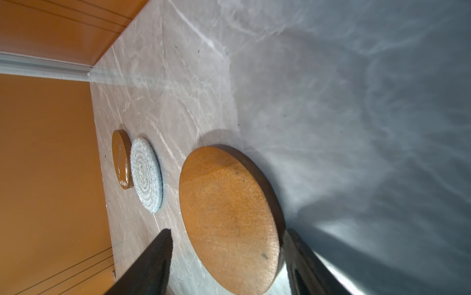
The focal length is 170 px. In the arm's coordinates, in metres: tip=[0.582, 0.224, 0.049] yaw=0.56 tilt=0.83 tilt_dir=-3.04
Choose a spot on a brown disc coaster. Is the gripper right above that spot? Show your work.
Brown disc coaster: at (229, 217)
Where the gripper would land: (248, 222)
Offset right in the image ≈ -0.017 m
Offset up in the image ≈ -0.004 m
Image right, in the arm's axes = (cos(yaw), sin(yaw)) = (cos(0.56), sin(0.56)) = (0.847, 0.531)
Image up, in the arm's axes = (-sin(yaw), cos(yaw)) = (-0.531, 0.847)
Move = offset right × image right + offset up × image up = -0.017 × (0.847, 0.531) + (-0.004) × (-0.531, 0.847) = (-0.012, -0.012) m
New position = tip + move = (0.582, 0.224) + (-0.012, -0.012) = (0.570, 0.212) m
Length of the move = √((-0.012)² + (-0.012)²) = 0.017 m
Lined up (within 0.02 m)? 0.017 < 0.02, so yes
